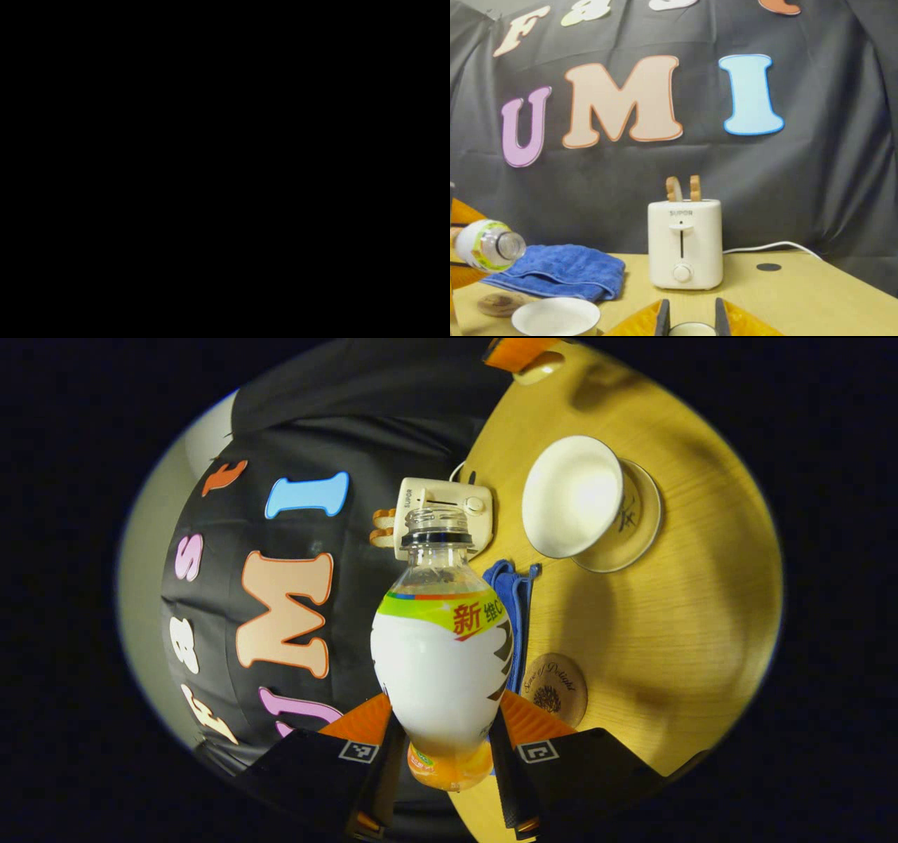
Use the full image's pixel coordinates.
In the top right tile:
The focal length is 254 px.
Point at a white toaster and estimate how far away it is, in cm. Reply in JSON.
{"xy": [685, 243], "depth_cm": 45.0}
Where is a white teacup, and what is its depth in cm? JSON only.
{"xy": [556, 321], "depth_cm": 19.6}
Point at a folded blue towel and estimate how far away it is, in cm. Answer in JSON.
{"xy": [559, 271], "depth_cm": 41.4}
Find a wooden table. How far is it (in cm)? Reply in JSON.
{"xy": [861, 321], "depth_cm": 25.5}
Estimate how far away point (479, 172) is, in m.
0.809
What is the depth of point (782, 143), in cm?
74.6
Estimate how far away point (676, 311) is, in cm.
36.3
